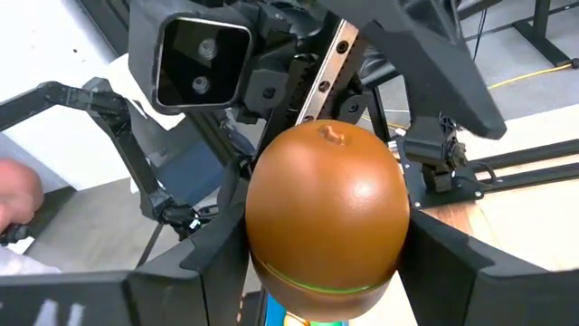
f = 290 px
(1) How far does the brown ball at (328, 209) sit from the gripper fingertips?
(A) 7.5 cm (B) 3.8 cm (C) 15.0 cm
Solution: (B)
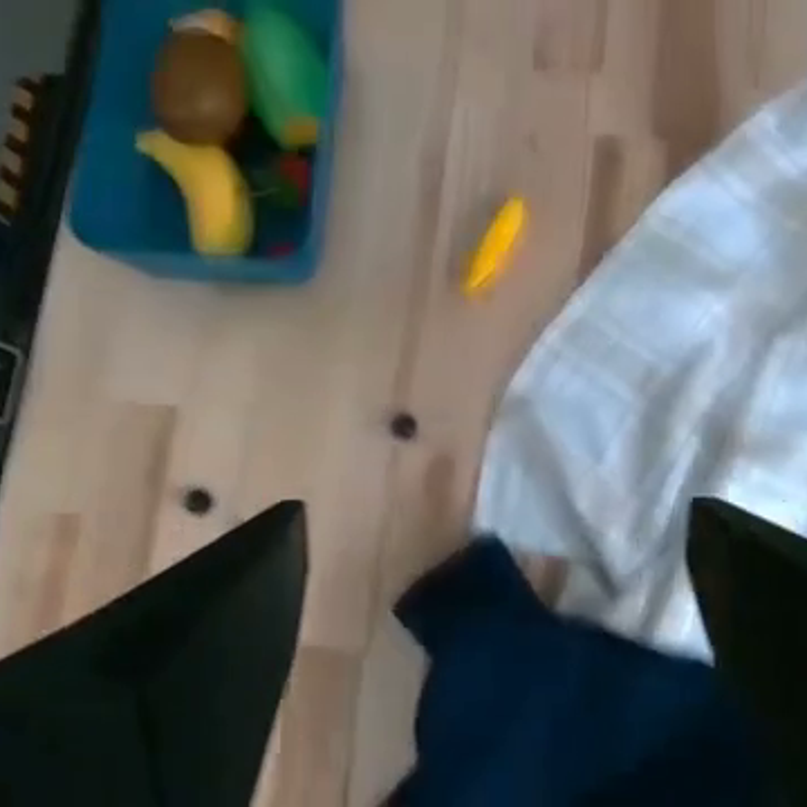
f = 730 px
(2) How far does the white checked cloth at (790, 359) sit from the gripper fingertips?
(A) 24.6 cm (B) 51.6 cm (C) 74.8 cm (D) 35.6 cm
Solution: (D)
